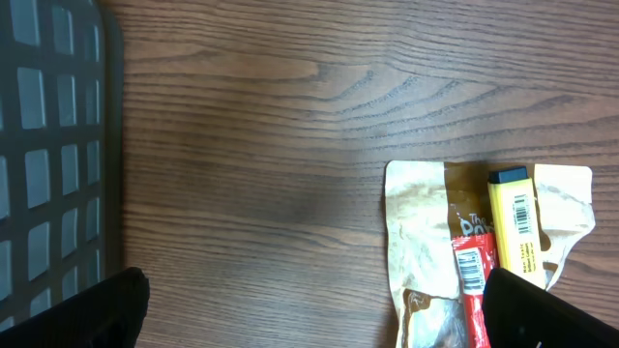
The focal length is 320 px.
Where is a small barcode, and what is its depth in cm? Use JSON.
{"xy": [520, 199], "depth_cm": 20.2}
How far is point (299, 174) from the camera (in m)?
0.24
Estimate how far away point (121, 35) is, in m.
0.23
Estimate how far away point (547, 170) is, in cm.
23.8
